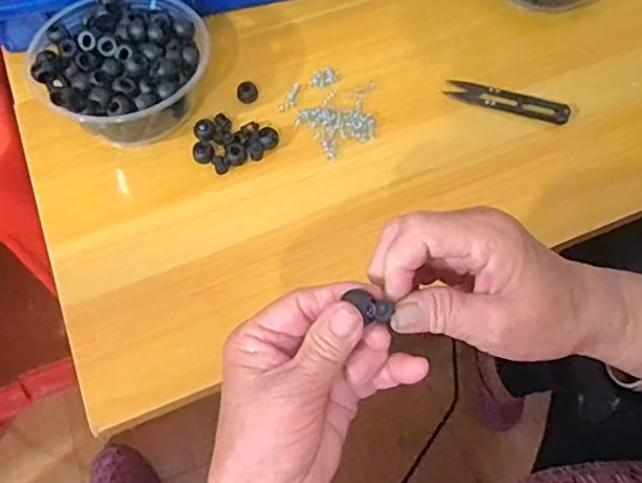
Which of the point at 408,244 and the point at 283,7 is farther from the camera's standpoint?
the point at 283,7

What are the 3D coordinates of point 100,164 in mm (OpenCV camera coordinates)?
(-178, -62, 492)

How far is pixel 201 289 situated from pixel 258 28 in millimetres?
262

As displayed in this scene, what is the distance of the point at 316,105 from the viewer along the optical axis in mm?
511

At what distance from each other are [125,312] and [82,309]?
1.13 inches

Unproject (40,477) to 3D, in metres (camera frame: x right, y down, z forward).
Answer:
(-0.394, 0.331, 0.860)

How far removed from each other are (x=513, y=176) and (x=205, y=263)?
0.801 ft

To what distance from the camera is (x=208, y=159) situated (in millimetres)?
481

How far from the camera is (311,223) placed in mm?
463

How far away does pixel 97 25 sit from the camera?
0.478 m

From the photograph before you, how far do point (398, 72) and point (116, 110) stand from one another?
0.241 meters

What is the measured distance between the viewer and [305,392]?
0.269 metres

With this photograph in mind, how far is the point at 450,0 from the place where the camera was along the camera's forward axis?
0.592m

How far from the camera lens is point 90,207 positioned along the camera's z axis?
0.469 meters

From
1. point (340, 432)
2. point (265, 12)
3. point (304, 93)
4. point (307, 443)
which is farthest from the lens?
point (265, 12)

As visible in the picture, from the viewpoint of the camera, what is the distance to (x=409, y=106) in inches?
20.29

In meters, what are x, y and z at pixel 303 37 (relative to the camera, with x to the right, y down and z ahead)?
(-0.016, -0.185, 0.556)

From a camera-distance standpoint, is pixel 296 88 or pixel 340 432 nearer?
pixel 340 432

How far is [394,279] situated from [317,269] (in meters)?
0.165

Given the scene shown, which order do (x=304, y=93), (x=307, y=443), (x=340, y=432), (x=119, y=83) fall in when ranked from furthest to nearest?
(x=304, y=93) > (x=119, y=83) > (x=340, y=432) > (x=307, y=443)

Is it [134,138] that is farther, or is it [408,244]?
[134,138]

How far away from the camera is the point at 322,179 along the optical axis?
1.570 ft

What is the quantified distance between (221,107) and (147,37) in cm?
8.0
